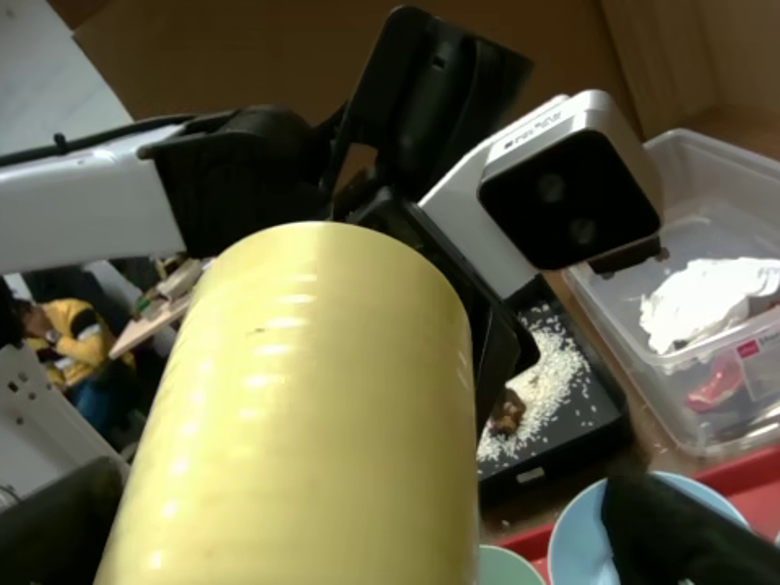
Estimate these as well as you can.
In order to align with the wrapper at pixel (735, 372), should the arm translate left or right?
right
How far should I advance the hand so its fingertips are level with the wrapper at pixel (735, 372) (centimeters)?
roughly 24.0 cm
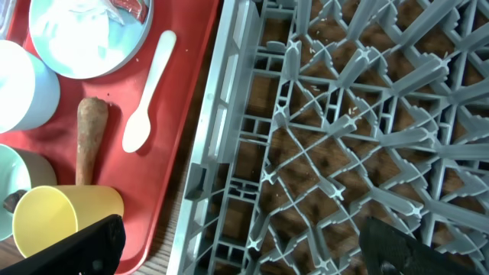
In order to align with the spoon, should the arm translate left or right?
left
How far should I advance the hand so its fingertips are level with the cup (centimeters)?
roughly 13.7 cm
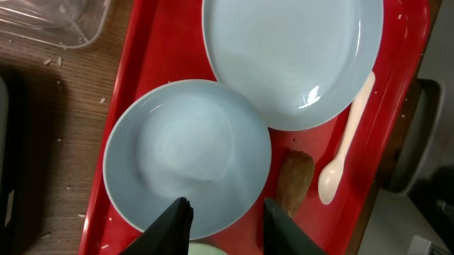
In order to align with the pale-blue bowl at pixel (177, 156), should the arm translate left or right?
left
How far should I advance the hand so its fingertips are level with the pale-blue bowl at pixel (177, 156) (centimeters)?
roughly 10.1 cm
